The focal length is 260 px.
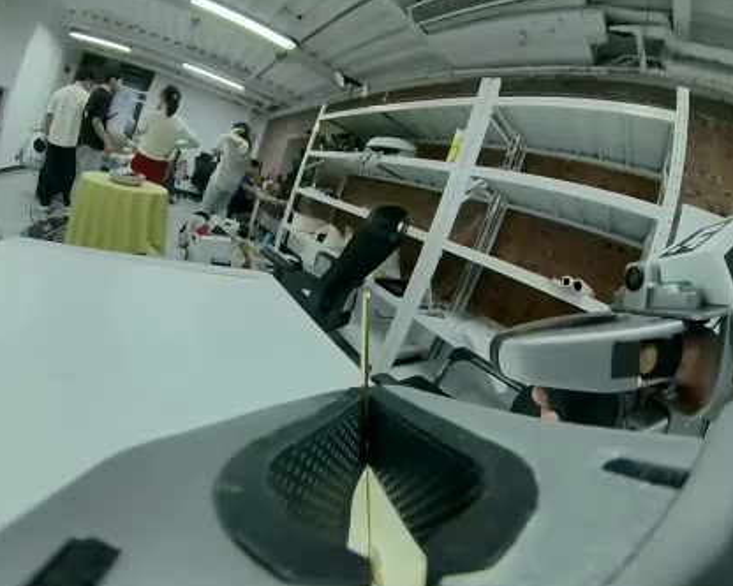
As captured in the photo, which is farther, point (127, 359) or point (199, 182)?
point (199, 182)

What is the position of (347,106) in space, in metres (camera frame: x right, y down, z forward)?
(-0.271, -2.797, 3.403)

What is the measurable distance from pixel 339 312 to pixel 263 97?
225.75 inches

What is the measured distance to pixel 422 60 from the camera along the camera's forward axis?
2378 millimetres

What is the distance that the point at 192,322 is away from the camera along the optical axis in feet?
1.254

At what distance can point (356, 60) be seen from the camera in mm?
2799

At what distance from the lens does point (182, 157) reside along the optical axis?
165.50 inches

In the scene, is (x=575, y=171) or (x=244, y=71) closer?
(x=575, y=171)

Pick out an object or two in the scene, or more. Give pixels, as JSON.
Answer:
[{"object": "thin yellowish spoon", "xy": [367, 338]}]

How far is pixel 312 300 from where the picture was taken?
1417 millimetres

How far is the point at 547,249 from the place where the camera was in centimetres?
158.0

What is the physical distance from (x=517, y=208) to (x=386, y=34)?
2362 mm

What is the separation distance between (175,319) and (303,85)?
5487 millimetres

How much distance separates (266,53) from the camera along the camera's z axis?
3100 mm

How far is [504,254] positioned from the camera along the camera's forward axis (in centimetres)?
179.3

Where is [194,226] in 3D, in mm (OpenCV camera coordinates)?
(-1862, -687, 2508)

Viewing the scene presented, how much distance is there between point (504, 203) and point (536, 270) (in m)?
0.527

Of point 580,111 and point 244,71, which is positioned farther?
point 244,71
